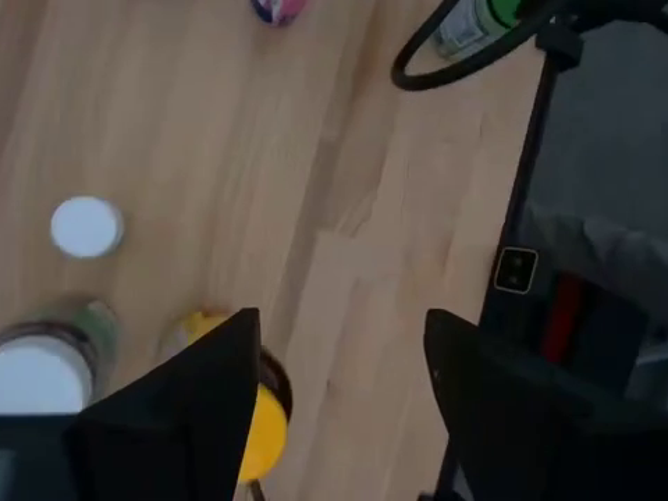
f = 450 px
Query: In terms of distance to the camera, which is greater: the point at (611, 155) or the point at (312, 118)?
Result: the point at (611, 155)
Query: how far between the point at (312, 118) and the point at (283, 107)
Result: Roughly 0.028m in a straight line.
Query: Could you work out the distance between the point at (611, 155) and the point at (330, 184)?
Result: roughly 1.685m
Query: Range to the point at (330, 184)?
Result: It's roughly 0.411m from the lens.
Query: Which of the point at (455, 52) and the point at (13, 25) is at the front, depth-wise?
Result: The point at (13, 25) is closer.
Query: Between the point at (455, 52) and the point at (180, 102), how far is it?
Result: roughly 0.257m
